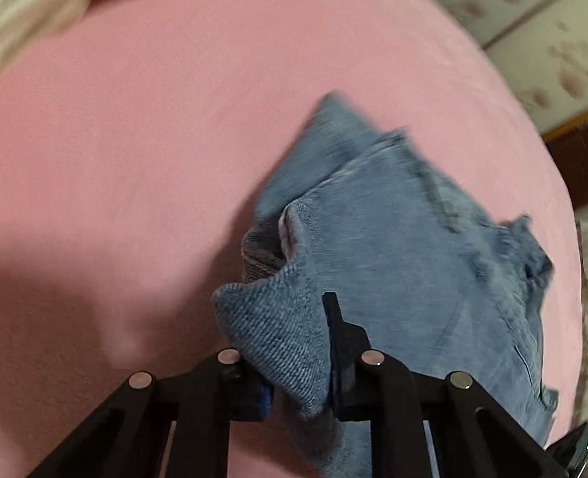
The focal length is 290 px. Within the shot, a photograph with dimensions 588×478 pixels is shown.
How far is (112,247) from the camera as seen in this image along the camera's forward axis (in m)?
0.114

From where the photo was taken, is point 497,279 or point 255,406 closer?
point 255,406

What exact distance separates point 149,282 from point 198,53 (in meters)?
0.161

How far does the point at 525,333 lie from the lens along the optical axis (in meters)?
0.245

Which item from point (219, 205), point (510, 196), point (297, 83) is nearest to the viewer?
point (219, 205)

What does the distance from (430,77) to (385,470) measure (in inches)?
17.89

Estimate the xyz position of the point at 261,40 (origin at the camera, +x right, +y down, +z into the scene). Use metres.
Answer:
(-0.027, -0.167, 0.204)

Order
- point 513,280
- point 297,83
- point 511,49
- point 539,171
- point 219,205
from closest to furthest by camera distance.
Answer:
point 219,205, point 297,83, point 513,280, point 539,171, point 511,49

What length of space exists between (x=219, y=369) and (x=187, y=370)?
0.172ft

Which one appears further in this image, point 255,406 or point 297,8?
point 297,8

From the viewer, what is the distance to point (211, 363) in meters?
0.079

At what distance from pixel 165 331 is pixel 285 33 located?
258 millimetres

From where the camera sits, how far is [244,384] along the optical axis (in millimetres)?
76

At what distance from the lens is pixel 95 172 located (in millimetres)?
118

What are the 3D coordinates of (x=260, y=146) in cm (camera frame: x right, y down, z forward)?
(-2.0, -5.6, 16.8)

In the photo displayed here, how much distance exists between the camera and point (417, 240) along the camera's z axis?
0.201 meters

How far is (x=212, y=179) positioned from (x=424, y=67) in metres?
0.387

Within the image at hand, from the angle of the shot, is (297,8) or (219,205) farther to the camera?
(297,8)

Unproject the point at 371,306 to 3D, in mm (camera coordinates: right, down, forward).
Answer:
(46, 40, 166)

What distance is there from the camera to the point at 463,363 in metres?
0.190

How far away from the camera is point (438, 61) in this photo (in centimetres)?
40.4

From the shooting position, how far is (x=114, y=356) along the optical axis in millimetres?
103
